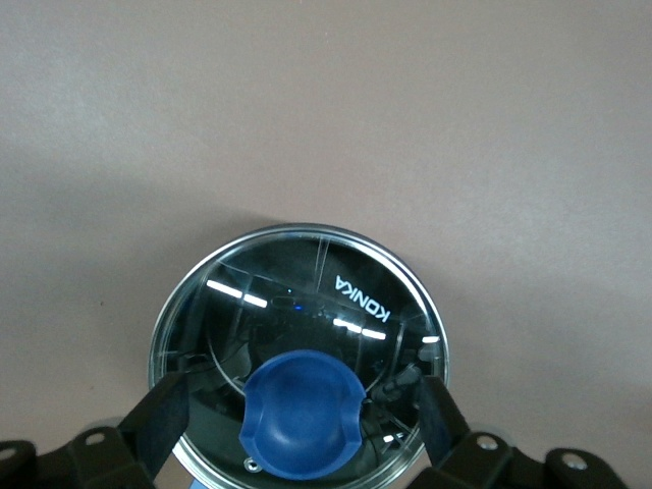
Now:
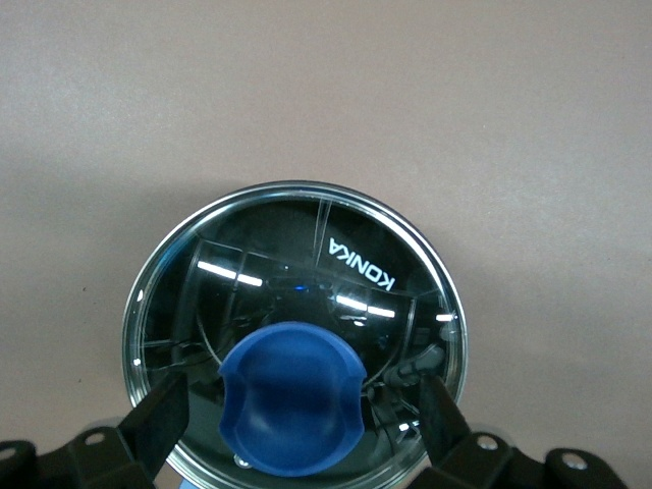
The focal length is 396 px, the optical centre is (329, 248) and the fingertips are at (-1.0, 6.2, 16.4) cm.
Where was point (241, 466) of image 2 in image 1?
[250, 470]
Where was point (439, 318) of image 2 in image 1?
[425, 340]
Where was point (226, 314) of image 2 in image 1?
[233, 328]
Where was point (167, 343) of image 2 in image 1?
[174, 354]
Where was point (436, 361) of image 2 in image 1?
[414, 378]
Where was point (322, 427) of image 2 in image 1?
[326, 438]
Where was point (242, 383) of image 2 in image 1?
[261, 400]
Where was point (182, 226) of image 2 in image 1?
[206, 258]
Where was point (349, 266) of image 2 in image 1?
[352, 300]
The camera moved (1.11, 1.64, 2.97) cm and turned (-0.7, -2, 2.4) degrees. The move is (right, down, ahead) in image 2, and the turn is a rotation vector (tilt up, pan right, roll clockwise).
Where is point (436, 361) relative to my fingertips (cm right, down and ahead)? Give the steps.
Same point in image 1: (414, 378)
Lens distortion: small
Without the rotation = (414, 378) rotated by (0.7, 2, -2.4) degrees = (434, 370)
Shift in y = 370 - 361 = 9 px, too small to triangulate
Depth by eye ≈ 19.4 cm
Right of the camera = (x - centre x) * depth / focal length = (436 - 329) * 19.4 / 396 = 5.2 cm
Down from the camera = (y - centre y) * depth / focal length = (361 - 248) * 19.4 / 396 = 5.5 cm
Offset = (right, down, depth) - fingertips = (5.2, 5.5, 19.4) - (-1.0, 6.2, 16.4) = (6.2, -0.7, 3.0) cm
Would closing now pinch that exact spot? no
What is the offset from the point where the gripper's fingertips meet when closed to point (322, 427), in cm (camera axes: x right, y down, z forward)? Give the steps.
Same point in image 1: (326, 438)
Lens distortion: small
Without the rotation = (326, 438) rotated by (0.7, 2, -2.4) degrees = (348, 432)
Shift in x = 348 - 322 = 26 px
Pixels from centre = 348 - 329 = 19 px
Depth = (focal length * move right - pixels from centre * move ahead) / shift = (396 * 1.11 - 19 * 2.97) / 26 = (439.56 - 56.43) / 26 = 383.13 / 26 = 14.7 cm
Right of the camera = (x - centre x) * depth / focal length = (322 - 329) * 14.7 / 396 = -0.3 cm
Down from the camera = (y - centre y) * depth / focal length = (427 - 248) * 14.7 / 396 = 6.6 cm
Offset = (right, down, depth) - fingertips = (-0.3, 6.6, 14.7) - (-1.0, 6.2, 16.4) = (0.7, 0.4, -1.7) cm
Would closing now pinch that exact spot? yes
